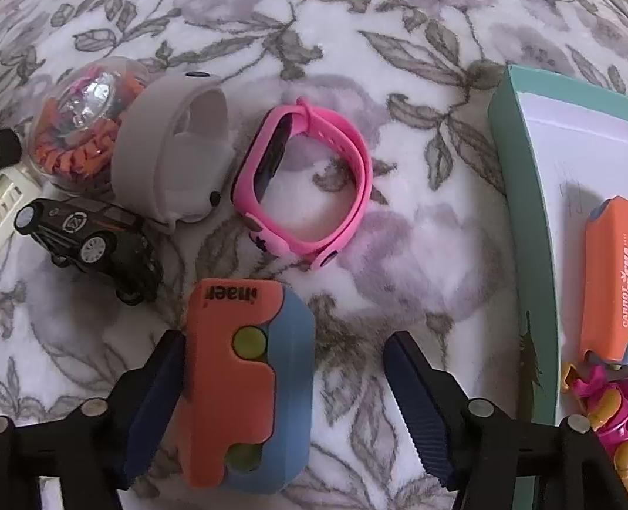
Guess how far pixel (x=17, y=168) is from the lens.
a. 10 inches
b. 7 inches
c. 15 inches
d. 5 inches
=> d
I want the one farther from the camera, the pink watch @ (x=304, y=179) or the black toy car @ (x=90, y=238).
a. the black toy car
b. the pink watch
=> b
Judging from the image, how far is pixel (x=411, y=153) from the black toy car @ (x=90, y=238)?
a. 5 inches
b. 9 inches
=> a
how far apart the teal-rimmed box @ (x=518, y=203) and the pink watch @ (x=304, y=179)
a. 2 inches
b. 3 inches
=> b
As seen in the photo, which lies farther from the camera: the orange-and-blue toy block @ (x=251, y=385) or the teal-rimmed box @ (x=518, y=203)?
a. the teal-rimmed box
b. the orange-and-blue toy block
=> a
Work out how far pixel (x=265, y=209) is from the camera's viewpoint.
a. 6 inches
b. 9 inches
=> a
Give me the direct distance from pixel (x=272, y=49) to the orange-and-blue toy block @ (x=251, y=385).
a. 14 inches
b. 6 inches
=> b
